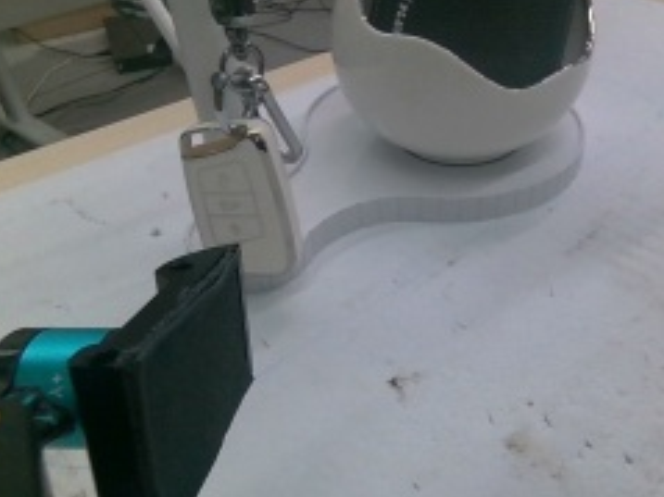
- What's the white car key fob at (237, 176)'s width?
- Roughly 4.0 cm
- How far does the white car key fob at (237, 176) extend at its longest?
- Roughly 6.1 cm
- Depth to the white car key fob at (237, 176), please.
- Roughly 24.1 cm
